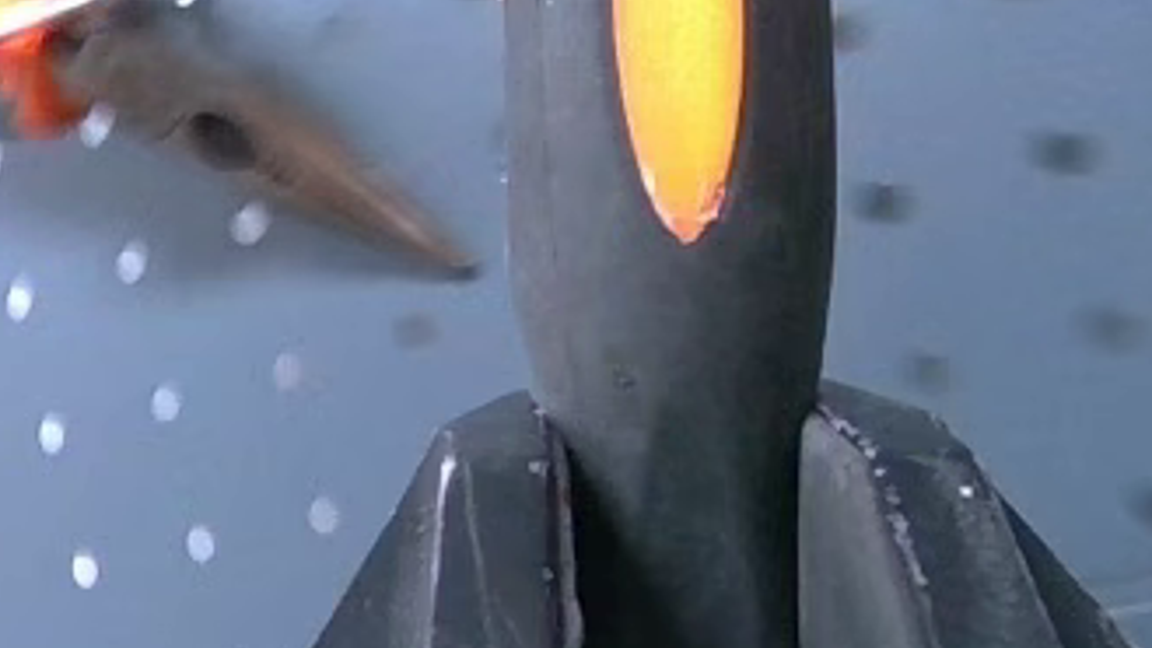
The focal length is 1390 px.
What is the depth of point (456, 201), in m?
0.200
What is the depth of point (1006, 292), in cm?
17.9
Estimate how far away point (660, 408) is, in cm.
8.8
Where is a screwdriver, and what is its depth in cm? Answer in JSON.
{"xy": [667, 204], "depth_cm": 8.8}
